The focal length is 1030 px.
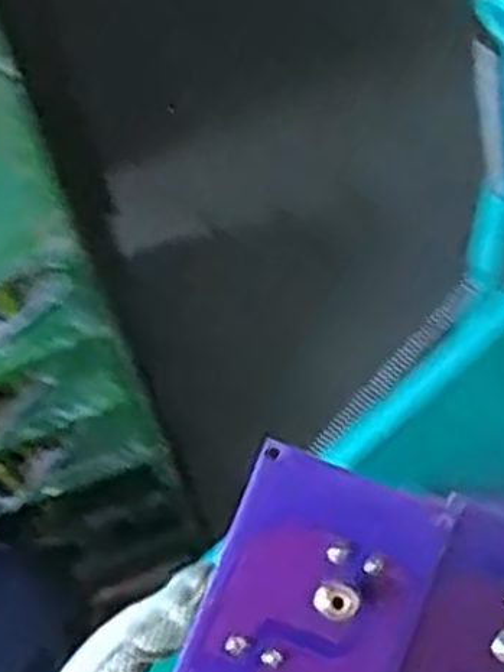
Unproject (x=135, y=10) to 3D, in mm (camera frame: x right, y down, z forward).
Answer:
(-175, -489, 1639)

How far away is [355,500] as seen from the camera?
26.8 cm

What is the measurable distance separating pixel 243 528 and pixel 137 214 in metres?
1.58

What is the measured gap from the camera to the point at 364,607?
263 mm

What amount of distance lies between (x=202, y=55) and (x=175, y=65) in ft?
0.15

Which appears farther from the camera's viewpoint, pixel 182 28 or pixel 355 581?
pixel 182 28

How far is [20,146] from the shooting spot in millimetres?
737

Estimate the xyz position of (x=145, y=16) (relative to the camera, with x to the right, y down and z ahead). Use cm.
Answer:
(-16.1, -48.4, 164.9)

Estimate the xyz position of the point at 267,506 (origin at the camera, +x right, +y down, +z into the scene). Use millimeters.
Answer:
(4, 45, 267)

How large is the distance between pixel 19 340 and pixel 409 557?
592mm

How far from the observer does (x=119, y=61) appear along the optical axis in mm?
1670

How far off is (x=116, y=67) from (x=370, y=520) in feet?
4.91

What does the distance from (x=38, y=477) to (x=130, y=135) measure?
0.86 meters

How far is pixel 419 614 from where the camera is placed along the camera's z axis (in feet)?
0.86

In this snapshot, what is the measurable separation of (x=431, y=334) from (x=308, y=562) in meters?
0.65

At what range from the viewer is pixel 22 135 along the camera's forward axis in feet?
2.44

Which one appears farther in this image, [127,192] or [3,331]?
[127,192]

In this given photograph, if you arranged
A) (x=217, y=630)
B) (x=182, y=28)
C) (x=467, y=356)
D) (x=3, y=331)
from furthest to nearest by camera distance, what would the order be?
1. (x=182, y=28)
2. (x=467, y=356)
3. (x=3, y=331)
4. (x=217, y=630)

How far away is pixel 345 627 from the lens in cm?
26.2

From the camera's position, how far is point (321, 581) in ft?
0.87

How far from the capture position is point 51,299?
818 millimetres

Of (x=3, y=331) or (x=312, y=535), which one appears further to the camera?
(x=3, y=331)

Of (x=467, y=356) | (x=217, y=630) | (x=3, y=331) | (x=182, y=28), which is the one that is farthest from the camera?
(x=182, y=28)
